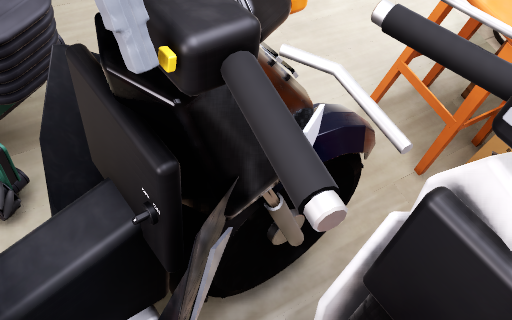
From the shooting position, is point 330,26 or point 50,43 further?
point 330,26

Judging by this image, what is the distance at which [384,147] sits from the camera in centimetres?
170.7

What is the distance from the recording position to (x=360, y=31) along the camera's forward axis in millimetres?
2026

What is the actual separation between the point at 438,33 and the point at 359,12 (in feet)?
5.537

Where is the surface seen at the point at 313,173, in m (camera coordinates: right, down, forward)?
(0.040, 0.009, 0.340)

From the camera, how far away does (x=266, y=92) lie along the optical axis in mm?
389

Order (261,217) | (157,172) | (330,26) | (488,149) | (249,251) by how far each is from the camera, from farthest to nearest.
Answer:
(330,26) → (488,149) → (249,251) → (261,217) → (157,172)

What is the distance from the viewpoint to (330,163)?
1084mm

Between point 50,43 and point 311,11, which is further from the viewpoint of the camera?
point 311,11

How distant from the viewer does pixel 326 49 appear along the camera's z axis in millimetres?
1926

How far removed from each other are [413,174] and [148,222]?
1.227 metres

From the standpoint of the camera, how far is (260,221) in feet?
3.543

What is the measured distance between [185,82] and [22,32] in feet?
2.451

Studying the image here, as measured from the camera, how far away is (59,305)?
748 mm

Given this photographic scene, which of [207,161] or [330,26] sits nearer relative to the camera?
[207,161]

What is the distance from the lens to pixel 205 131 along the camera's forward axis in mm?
588

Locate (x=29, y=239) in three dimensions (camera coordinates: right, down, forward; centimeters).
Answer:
(-35.3, 12.4, 75.7)

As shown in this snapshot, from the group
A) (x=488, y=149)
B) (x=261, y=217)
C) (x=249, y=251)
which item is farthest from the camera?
(x=488, y=149)

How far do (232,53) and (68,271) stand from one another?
0.472 metres

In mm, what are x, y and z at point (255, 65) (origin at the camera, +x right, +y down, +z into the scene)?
(0, -80, 411)

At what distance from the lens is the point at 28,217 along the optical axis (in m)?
1.327

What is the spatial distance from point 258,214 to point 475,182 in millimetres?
552

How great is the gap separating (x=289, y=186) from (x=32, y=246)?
557 mm
